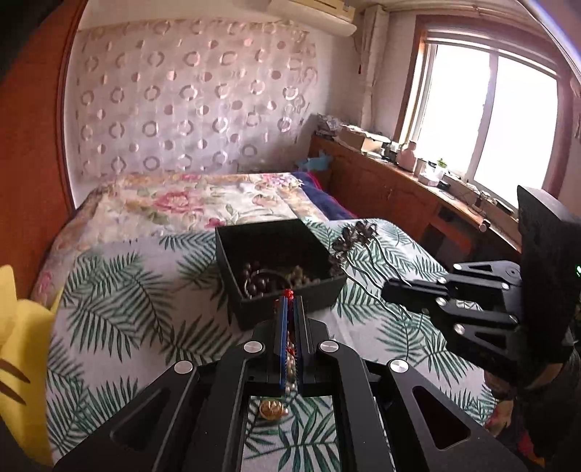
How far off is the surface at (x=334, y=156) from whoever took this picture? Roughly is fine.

It's about 189 centimeters away.

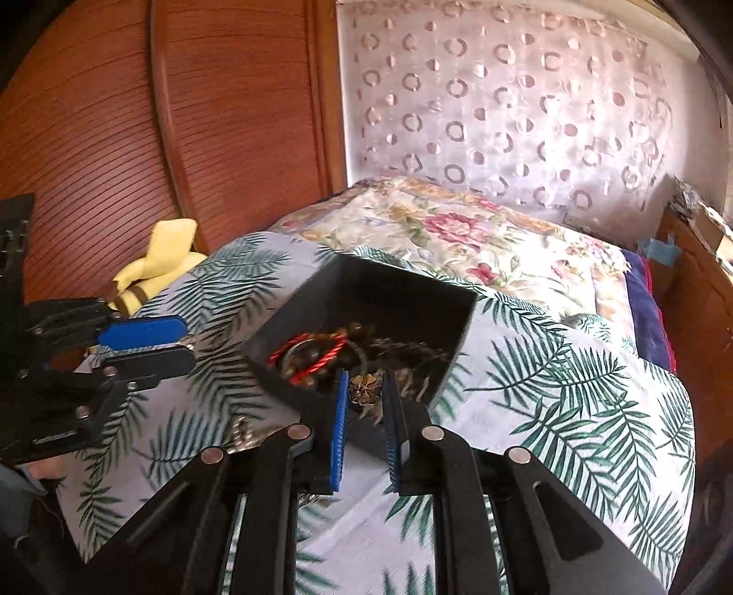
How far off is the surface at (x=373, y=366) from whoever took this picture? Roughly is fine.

It's about 20 centimeters away.

